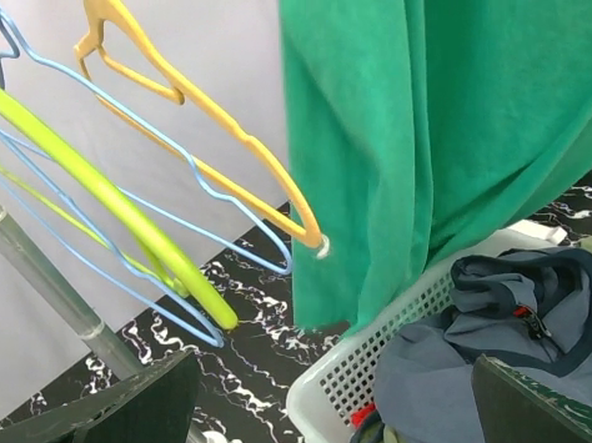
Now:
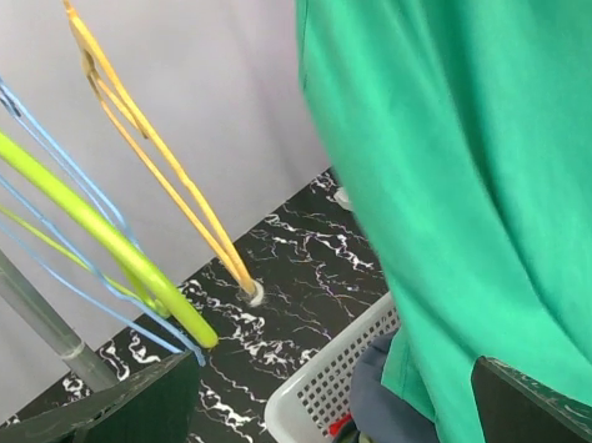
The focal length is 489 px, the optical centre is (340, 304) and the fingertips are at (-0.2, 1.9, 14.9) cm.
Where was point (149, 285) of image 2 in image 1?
[167, 263]
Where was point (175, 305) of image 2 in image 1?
[195, 285]
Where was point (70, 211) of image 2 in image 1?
[87, 185]
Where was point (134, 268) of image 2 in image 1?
[152, 246]
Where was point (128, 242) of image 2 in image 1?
[147, 221]
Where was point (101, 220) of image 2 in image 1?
[119, 194]
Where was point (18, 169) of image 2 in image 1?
[36, 142]
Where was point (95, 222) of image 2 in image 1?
[112, 197]
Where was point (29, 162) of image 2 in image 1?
[47, 135]
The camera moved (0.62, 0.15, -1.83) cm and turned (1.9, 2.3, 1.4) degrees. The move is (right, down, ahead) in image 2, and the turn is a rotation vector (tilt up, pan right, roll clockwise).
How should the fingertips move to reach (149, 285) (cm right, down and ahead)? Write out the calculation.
Match in image 1: (167, 263)
Lens distortion: small
Without the rotation = (167, 263) rotated by (-1.9, -2.3, -1.4) degrees = (144, 283)
Disparity in x = 144 - 149 = -5 px, too small to triangulate
Depth ~ 25.2 cm
Right of the camera = (x - centre x) * depth / focal length = (149 - 340) * 25.2 / 489 = -9.8 cm
Down from the camera = (y - centre y) * depth / focal length = (285 - 304) * 25.2 / 489 = -1.0 cm
From the fingertips = (right, down, depth) - fingertips = (-9.8, -1.0, 25.2) - (-0.2, 1.9, 14.9) = (-9.6, -2.9, 10.3) cm
Would the fingertips close on that exact spot? no
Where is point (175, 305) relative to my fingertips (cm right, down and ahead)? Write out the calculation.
Match in image 1: (195, 285)
Lens distortion: small
Without the rotation = (195, 285) rotated by (-1.9, -2.3, -1.4) degrees = (173, 305)
Disparity in x = 173 - 175 = -2 px, too small to triangulate
Depth ~ 25.8 cm
Right of the camera = (x - centre x) * depth / focal length = (175 - 340) * 25.8 / 489 = -8.7 cm
Down from the camera = (y - centre y) * depth / focal length = (305 - 304) * 25.8 / 489 = 0.1 cm
From the fingertips = (right, down, depth) - fingertips = (-8.7, 0.1, 25.8) - (-0.2, 1.9, 14.9) = (-8.5, -1.8, 10.9) cm
Would the fingertips close on that exact spot? no
